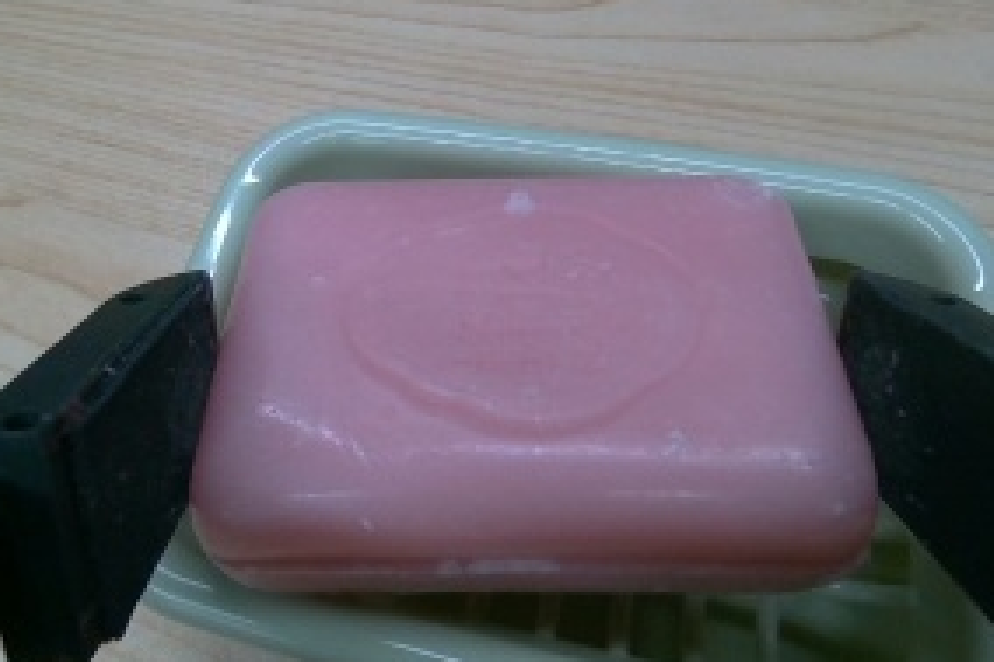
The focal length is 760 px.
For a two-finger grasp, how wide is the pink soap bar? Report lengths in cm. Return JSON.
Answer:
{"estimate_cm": 4.6}
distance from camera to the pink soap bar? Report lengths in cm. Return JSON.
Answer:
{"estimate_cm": 7.6}
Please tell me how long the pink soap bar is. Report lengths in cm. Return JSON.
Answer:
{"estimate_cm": 6.6}
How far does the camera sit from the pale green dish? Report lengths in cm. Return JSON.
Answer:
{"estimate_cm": 10.4}
